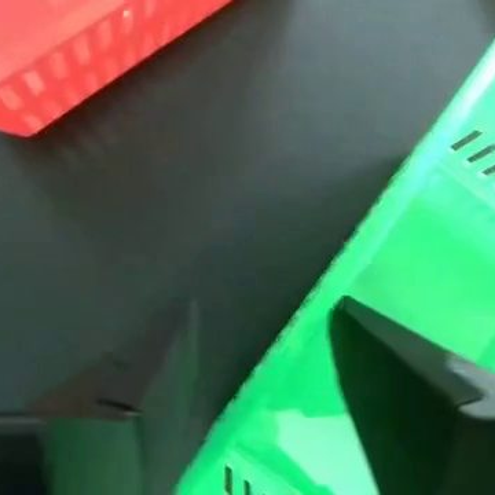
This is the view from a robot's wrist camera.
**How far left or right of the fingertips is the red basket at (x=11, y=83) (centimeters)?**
6.0 left

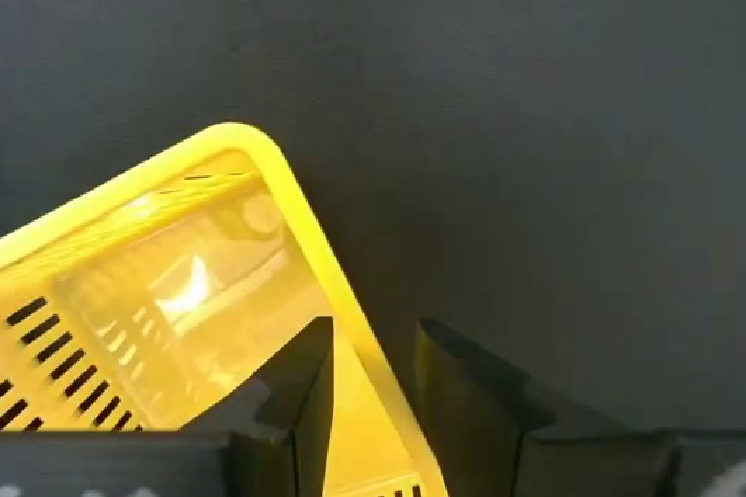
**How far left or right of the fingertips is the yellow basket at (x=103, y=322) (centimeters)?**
9.7 left

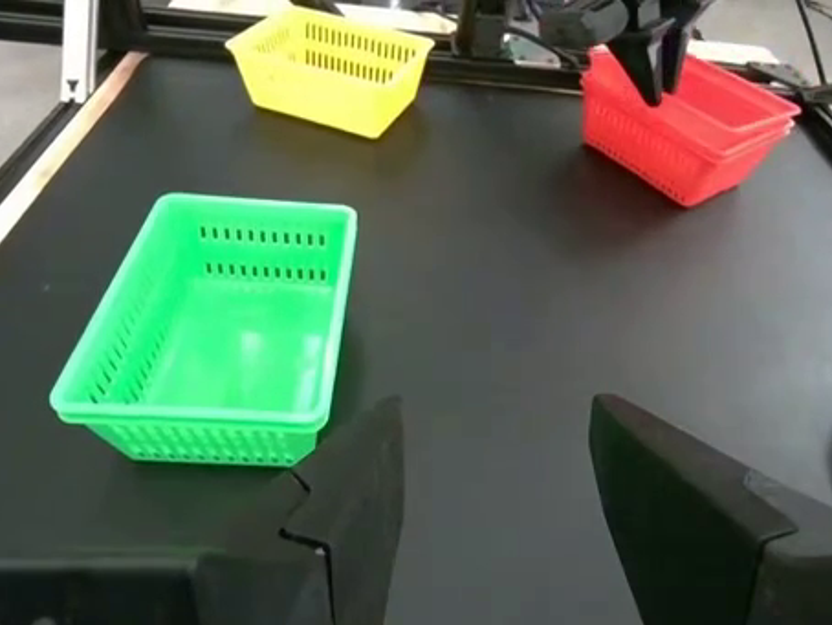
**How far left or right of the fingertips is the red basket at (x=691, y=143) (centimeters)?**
16.8 right

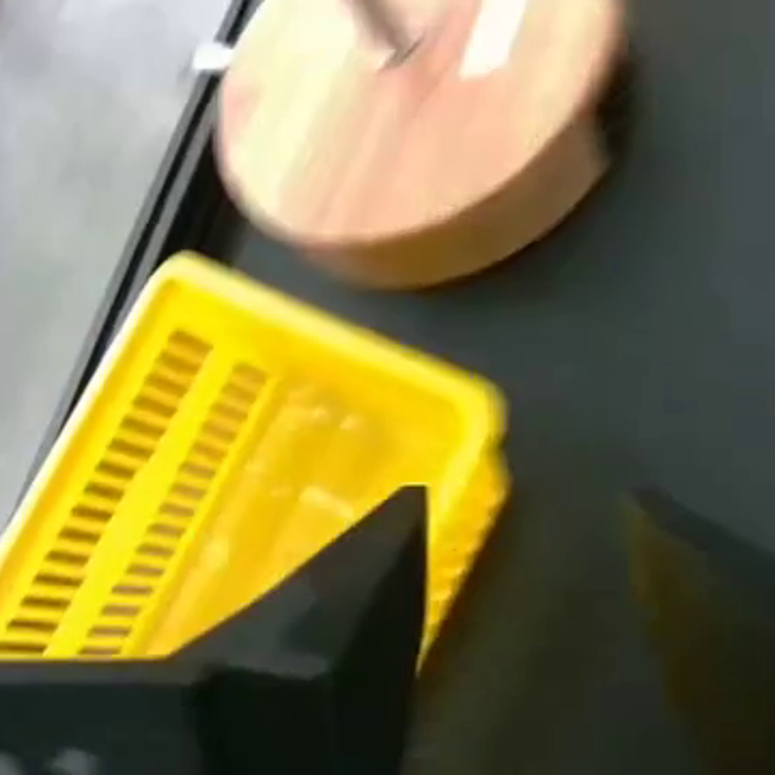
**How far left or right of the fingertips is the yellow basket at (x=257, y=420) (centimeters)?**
8.0 left

